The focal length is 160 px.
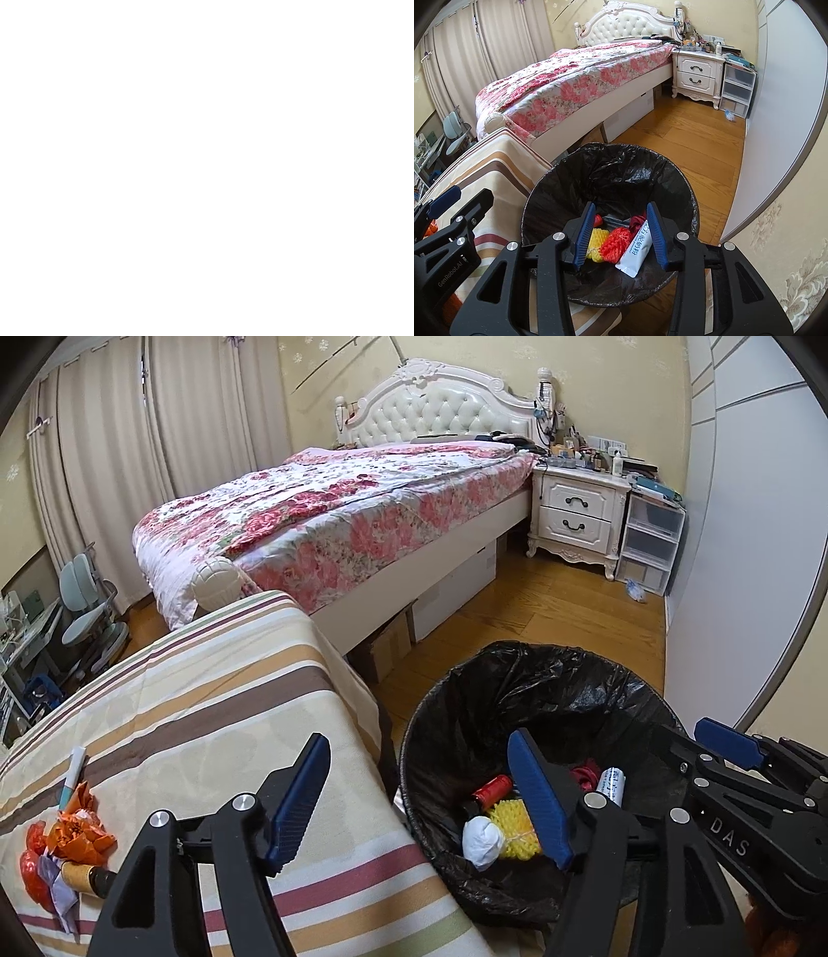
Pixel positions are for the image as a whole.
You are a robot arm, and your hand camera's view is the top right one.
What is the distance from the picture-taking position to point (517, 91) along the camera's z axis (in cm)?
57.1

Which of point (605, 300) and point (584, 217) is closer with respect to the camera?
point (584, 217)

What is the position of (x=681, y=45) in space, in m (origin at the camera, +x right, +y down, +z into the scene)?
(0.655, -1.346, 1.293)

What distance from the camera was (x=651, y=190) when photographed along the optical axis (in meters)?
0.28

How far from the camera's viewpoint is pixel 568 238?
72 mm

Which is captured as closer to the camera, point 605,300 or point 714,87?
point 605,300

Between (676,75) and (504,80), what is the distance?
202.6 cm

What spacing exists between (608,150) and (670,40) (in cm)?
176.8

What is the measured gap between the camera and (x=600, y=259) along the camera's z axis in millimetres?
245

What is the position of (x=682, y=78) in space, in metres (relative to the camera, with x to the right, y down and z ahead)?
(0.630, -0.917, 1.377)

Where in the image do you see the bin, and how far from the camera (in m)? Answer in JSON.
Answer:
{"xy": [621, 165], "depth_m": 0.299}

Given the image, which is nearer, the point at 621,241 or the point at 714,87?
the point at 621,241

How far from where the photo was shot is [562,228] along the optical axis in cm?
27.8

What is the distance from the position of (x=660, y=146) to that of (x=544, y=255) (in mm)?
1114

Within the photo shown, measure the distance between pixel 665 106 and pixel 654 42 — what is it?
2.214 feet

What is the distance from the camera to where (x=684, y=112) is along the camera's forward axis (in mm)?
1390

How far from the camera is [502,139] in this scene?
0.29 meters

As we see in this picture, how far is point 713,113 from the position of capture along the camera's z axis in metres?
1.34
